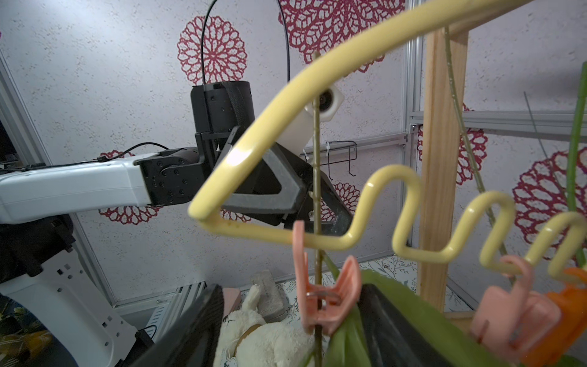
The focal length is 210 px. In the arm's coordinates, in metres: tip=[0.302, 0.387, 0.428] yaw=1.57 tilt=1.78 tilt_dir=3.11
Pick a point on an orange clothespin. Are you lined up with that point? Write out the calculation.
Orange clothespin: pixel (341, 296)
Where the gripper would land, going straight down: (293, 306)
Offset right in the picture ≈ 0.022 m
Offset up in the picture ≈ 0.000 m
Picture right, in the arm's axes = (cos(yaw), sin(yaw)) = (cos(1.57), sin(1.57)) = (0.001, 1.000)
Picture up, in the arm's axes = (-sin(yaw), cos(yaw)) = (-1.000, 0.001)
Move = offset right × picture right + offset up × picture up = 0.022 × (0.001, 1.000) + 0.000 × (-1.000, 0.001) = (0.000, 0.022) m
Target = tip + move = (0.302, 0.387) + (0.000, 0.022) = (0.302, 0.409) m
Distance to move = √(0.000² + 0.022²) = 0.022 m
Lined up (within 0.02 m)? 0.022 ≥ 0.02, so no
